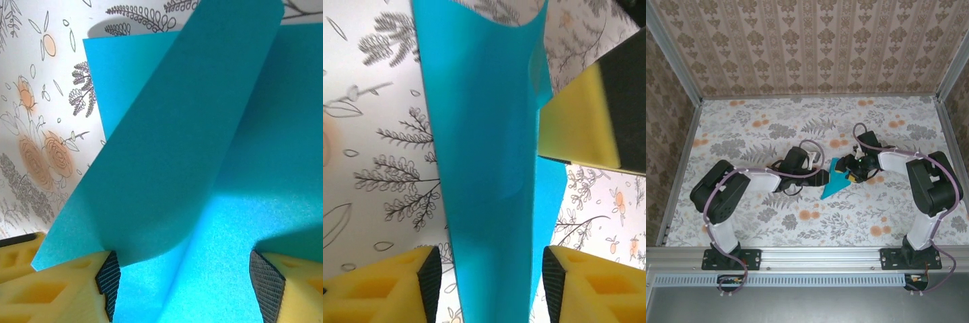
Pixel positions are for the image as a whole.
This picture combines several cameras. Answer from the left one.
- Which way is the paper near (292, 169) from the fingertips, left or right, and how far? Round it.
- right: 3 cm
